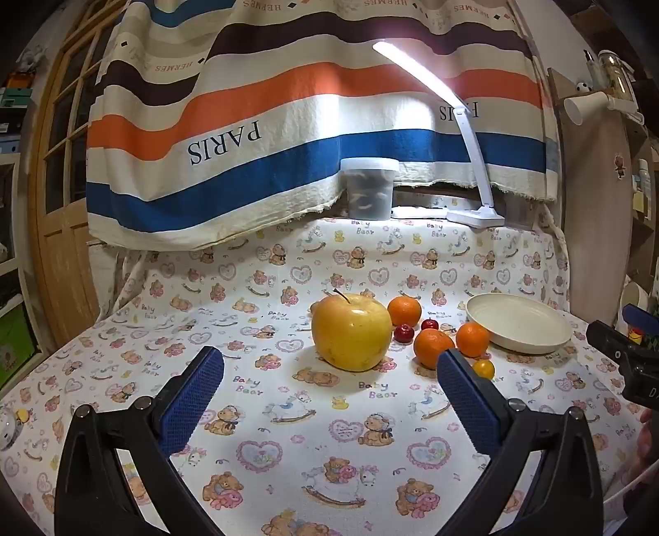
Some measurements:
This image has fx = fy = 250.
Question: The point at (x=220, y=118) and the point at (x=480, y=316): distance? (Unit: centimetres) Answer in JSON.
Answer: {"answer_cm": 51.6}

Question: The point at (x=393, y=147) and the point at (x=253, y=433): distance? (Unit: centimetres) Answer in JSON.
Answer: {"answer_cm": 47.9}

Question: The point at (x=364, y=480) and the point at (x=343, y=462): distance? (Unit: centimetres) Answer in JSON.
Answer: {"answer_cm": 2.2}

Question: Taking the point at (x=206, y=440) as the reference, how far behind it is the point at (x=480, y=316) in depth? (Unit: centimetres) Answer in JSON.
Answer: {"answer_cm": 19.1}

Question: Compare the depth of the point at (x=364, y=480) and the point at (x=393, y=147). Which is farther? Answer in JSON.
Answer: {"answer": "point at (x=393, y=147)"}

